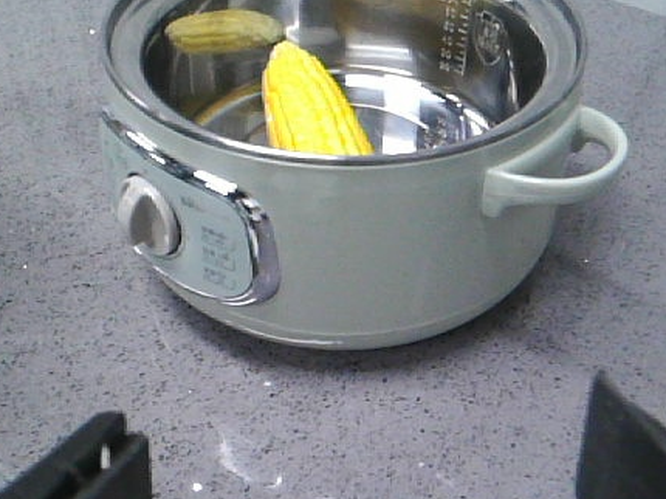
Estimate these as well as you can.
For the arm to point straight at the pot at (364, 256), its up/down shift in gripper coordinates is 0.05 m down.
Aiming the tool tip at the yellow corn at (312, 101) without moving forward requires 0.02 m left and 0.00 m up.
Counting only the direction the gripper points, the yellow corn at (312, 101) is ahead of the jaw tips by 0.31 m.
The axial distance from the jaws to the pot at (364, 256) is 0.21 m.
